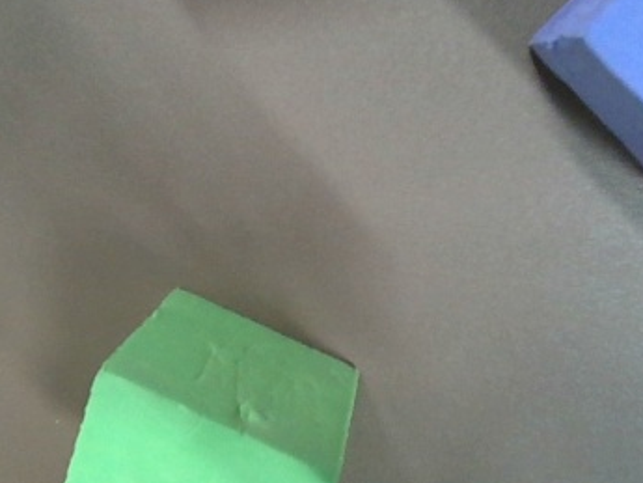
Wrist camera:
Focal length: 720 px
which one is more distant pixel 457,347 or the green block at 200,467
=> pixel 457,347
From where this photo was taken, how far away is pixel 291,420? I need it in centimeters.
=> 17.1 centimeters
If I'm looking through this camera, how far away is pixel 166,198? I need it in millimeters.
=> 207 millimeters
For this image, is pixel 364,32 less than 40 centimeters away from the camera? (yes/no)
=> yes
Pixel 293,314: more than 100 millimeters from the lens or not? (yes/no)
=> yes
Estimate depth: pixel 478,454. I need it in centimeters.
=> 21.5 centimeters
